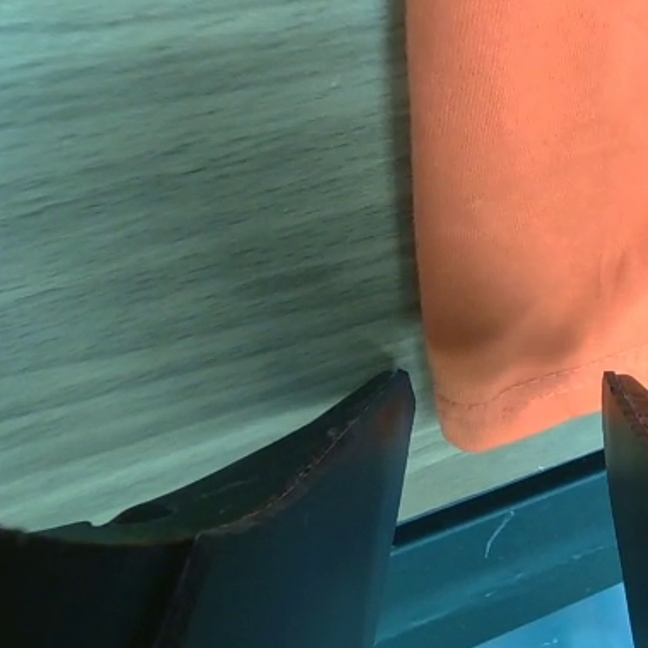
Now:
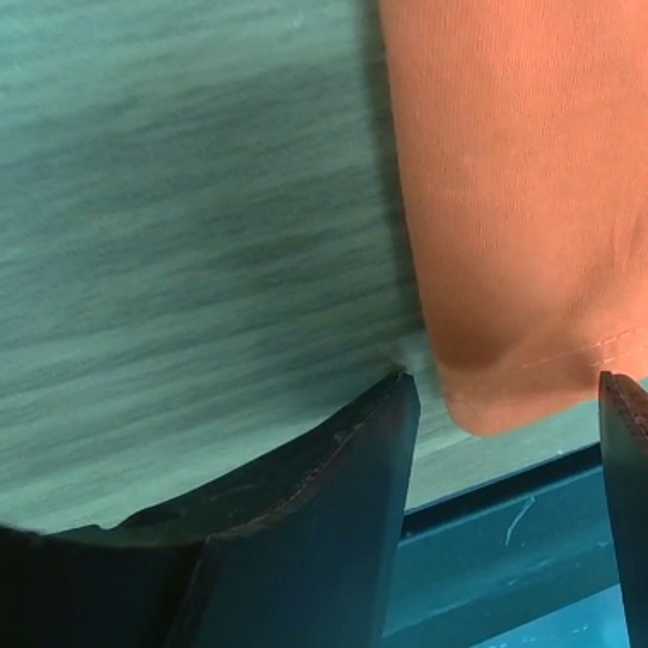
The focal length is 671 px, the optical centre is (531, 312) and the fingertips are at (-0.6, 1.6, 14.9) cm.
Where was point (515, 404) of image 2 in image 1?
[505, 421]
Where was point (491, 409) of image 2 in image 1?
[483, 426]
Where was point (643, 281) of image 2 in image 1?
[626, 309]
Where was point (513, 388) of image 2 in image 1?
[504, 406]
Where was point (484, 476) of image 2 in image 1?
[468, 490]
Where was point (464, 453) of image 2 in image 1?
[452, 468]
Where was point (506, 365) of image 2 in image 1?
[500, 384]
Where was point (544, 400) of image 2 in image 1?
[532, 418]
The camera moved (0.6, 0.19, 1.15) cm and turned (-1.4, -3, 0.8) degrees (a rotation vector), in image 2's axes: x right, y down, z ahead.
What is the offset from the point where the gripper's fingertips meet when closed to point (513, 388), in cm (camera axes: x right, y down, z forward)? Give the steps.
In image 1: (504, 406)
Lens distortion: small
With the camera's turn undone = (504, 406) rotated by (1.4, 3, -0.8) degrees = (540, 389)
Parallax in x = 540 − 513 = 27 px
Pixels from centre = 540 − 531 = 9 px
Depth = (focal length × move right − pixels from centre × move ahead) ÷ parallax = (671 × 0.6 − 9 × 1.15) ÷ 27 = (402.6 − 10.35) ÷ 27 = 392.25 ÷ 27 = 14.5 cm
Right of the camera = (x − centre x) × depth ÷ focal length = (513 − 531) × 14.5 ÷ 671 = -0.4 cm
Down from the camera = (y − centre y) × depth ÷ focal length = (388 − 312) × 14.5 ÷ 671 = 1.6 cm
Offset = (right, down, depth) − fingertips = (-0.4, 1.6, 14.5) − (-0.6, 1.6, 14.9) = (0.2, 0.0, -0.4) cm
Is that point where the fingertips would close? yes
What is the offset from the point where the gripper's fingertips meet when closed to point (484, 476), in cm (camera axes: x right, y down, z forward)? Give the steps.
In image 1: (468, 490)
Lens distortion: small
With the camera's turn undone = (468, 490) rotated by (1.4, 3, -0.8) degrees = (506, 473)
Parallax in x = 506 − 484 = 22 px
Pixels from centre = 506 − 531 = -25 px
Depth = (focal length × move right − pixels from centre × move ahead) ÷ parallax = (671 × 0.6 − (-25) × 1.15) ÷ 22 = (402.6 − (-28.75)) ÷ 22 = 431.35 ÷ 22 = 19.6 cm
Right of the camera = (x − centre x) × depth ÷ focal length = (484 − 531) × 19.6 ÷ 671 = -1.4 cm
Down from the camera = (y − centre y) × depth ÷ focal length = (476 − 312) × 19.6 ÷ 671 = 4.8 cm
Offset = (right, down, depth) − fingertips = (-1.4, 4.8, 19.6) − (-0.6, 1.6, 14.9) = (-0.8, 3.2, 4.7) cm
Is that point where the fingertips would close? no
